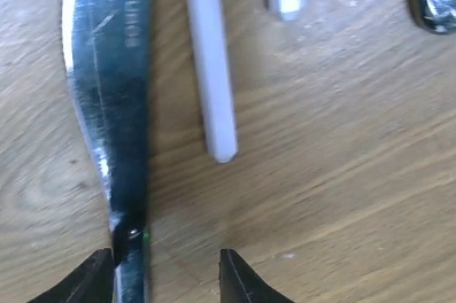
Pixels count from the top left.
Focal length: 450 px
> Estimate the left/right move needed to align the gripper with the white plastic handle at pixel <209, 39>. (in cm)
right by 1.3
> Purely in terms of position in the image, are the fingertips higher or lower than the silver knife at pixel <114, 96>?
lower
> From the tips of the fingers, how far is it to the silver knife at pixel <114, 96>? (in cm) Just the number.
5.6
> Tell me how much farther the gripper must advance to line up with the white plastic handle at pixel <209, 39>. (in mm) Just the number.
25
